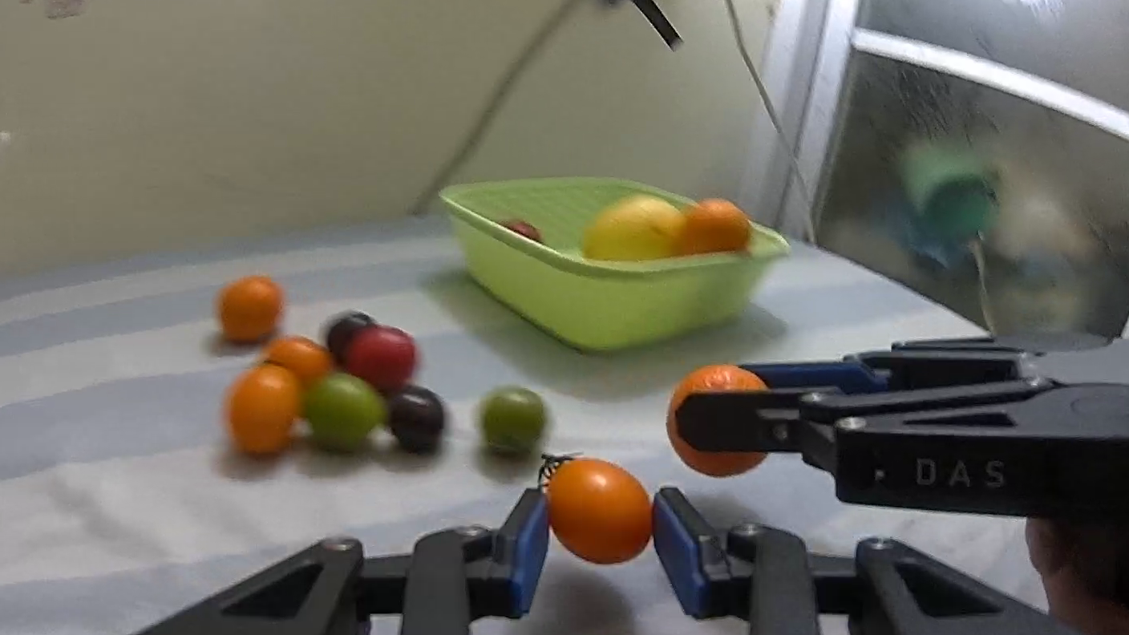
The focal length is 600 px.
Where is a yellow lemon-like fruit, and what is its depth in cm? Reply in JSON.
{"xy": [641, 227], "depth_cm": 32.9}
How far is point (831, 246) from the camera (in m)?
0.73
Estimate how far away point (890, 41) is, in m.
0.58
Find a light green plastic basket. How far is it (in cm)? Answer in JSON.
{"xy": [596, 307], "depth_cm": 28.4}
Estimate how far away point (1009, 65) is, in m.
0.48
